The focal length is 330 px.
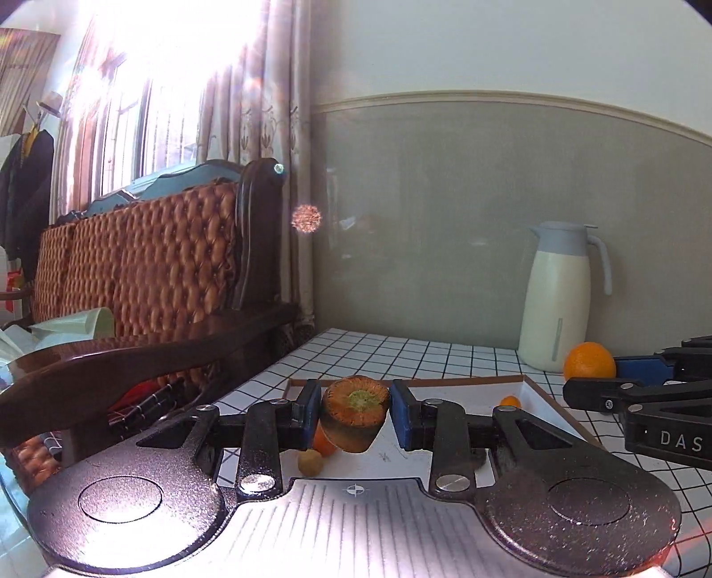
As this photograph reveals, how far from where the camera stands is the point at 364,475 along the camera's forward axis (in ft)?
0.99

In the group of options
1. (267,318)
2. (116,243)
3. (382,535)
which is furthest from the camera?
(116,243)

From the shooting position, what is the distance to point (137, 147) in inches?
44.38

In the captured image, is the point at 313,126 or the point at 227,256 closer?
the point at 227,256

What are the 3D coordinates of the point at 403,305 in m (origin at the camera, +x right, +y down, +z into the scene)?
(0.110, -0.002, 0.754)

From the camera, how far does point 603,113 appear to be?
488 mm

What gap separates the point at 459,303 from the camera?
70.5cm

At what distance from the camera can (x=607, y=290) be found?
48.5cm

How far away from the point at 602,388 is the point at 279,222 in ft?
2.38

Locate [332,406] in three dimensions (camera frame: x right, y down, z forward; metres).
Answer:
(-0.009, 0.041, 0.133)

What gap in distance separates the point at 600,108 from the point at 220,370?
102.0cm

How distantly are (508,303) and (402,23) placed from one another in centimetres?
74.9

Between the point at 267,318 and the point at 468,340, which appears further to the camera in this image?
the point at 468,340

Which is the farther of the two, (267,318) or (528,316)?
(267,318)

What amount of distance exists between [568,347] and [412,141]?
537 millimetres

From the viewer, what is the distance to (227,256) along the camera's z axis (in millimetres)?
658

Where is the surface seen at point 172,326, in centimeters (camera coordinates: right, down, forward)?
(-41.8, 4.7, 68.2)

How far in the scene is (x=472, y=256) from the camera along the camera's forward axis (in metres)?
0.68

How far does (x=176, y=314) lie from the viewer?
681 mm

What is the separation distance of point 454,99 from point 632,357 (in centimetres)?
71.0

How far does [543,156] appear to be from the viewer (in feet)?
1.88

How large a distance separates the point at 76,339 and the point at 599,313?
1.35 metres

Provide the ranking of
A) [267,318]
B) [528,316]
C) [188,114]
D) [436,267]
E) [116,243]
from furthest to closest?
[188,114]
[116,243]
[436,267]
[267,318]
[528,316]
